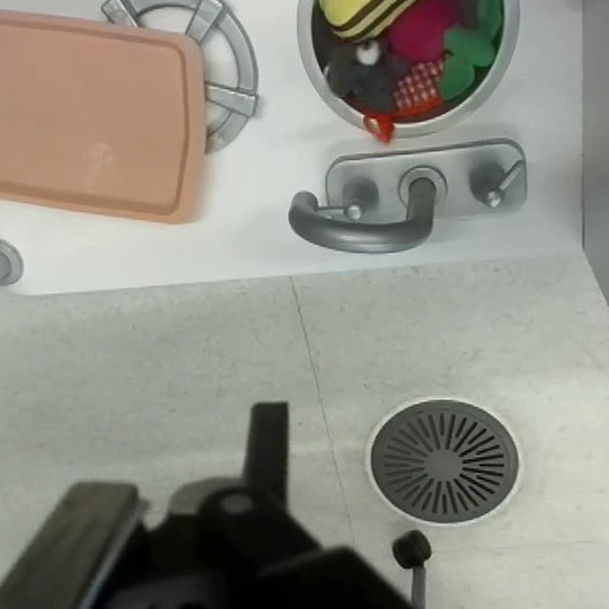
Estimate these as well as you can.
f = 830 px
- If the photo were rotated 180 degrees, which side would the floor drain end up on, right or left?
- Left.
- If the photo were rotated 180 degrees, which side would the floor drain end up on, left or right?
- Left.
